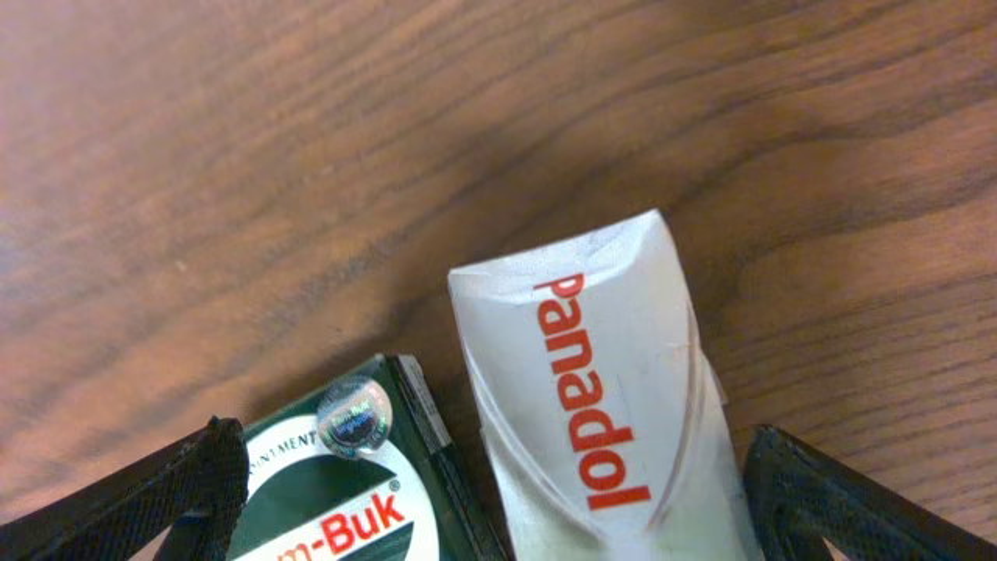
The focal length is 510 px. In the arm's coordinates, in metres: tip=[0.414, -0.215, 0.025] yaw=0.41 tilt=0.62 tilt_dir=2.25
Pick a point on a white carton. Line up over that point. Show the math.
White carton: pixel (603, 427)
Where the gripper would land: (497, 460)
Error right in the picture ≈ 0.020 m
Error up in the picture ≈ 0.006 m
Picture right, in the arm's axes = (cos(yaw), sin(yaw)) = (cos(0.41), sin(0.41)) = (0.917, 0.399)
Picture up, in the arm's axes = (-sin(yaw), cos(yaw)) = (-0.399, 0.917)
Move = error right · picture right + error up · picture up = 0.020 · (0.917, 0.399) + 0.006 · (-0.399, 0.917) = (0.016, 0.013) m
Goal = tip + move = (0.414, -0.215) + (0.016, 0.013) = (0.430, -0.202) m
Distance to move = √(0.016² + 0.013²) = 0.021 m
Lined up before moving (within 0.02 m)? 0.021 ≥ 0.02, so no
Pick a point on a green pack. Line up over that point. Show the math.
Green pack: pixel (382, 505)
Where the gripper would land: (497, 460)
Error right in the picture ≈ -0.025 m
Error up in the picture ≈ -0.011 m
Picture right, in the arm's axes = (cos(yaw), sin(yaw)) = (cos(0.41), sin(0.41)) = (0.917, 0.399)
Picture up, in the arm's axes = (-sin(yaw), cos(yaw)) = (-0.399, 0.917)
Move = error right · picture right + error up · picture up = -0.025 · (0.917, 0.399) + (-0.011) · (-0.399, 0.917) = (-0.019, -0.020) m
Goal = tip + move = (0.414, -0.215) + (-0.019, -0.020) = (0.395, -0.235) m
Distance to move = √((-0.019)² + (-0.020)²) = 0.028 m
Lined up before moving (within 0.02 m)? 0.028 ≥ 0.02, so no
